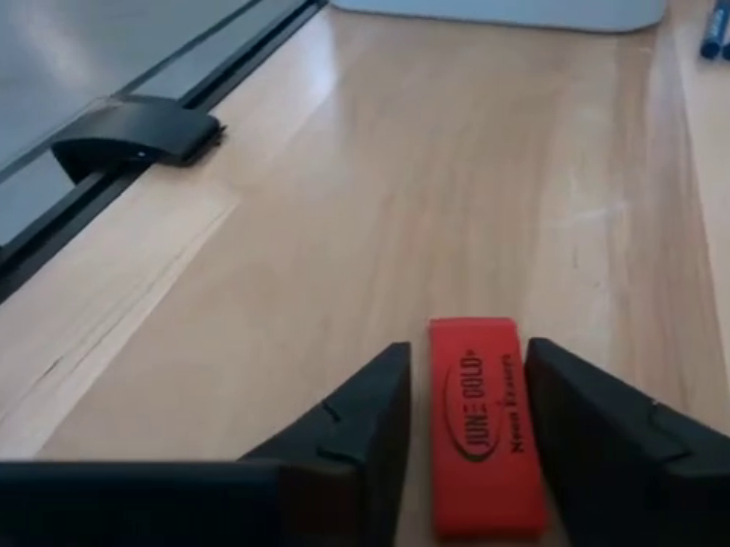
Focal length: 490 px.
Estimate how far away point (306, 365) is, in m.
0.11
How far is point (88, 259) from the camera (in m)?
0.14
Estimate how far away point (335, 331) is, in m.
0.12
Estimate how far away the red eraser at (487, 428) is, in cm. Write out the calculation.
Real size ~ 1.8 cm
Edges: (432, 431), (531, 426)
Apparent size = sqrt((531 - 432)**2 + (431 - 426)**2) = 99 px
Distance = focal length * real size / apparent size = 490 * 1.8 / 99 = 8.9 cm
